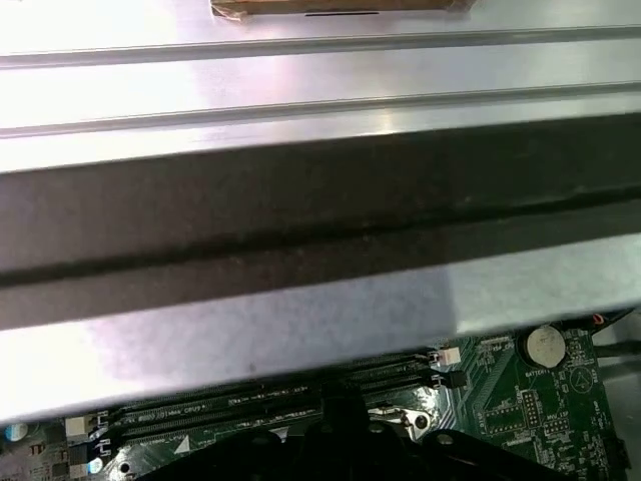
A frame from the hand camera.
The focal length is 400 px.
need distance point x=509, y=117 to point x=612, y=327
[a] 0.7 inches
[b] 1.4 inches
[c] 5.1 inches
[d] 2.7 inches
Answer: [c]
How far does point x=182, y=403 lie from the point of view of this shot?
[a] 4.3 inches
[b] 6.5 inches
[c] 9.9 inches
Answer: [b]
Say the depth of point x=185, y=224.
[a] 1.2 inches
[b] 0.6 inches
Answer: [a]
